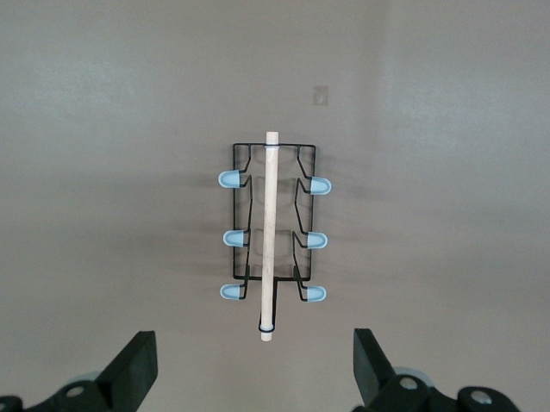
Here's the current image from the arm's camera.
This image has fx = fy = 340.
Q: How far is pixel 512,252 from me, looking through this camera? Measure in meters.
A: I'd say 0.557m.
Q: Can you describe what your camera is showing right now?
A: A black wire rack with light blue tips on its prongs and a white rod along its middle lies on a plain greyish-beige surface, with two black gripper fingers at the bottom corners.
Q: From the camera, how far is the holder at 269,240? Measure in meters.
A: Looks like 0.384m.
Q: How far back from the lens is pixel 230,302? Measure in meters.
A: Approximately 0.585m.
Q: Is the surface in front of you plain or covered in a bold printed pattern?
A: Plain, with faint smudges
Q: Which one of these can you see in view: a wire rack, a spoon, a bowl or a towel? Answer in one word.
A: Rack
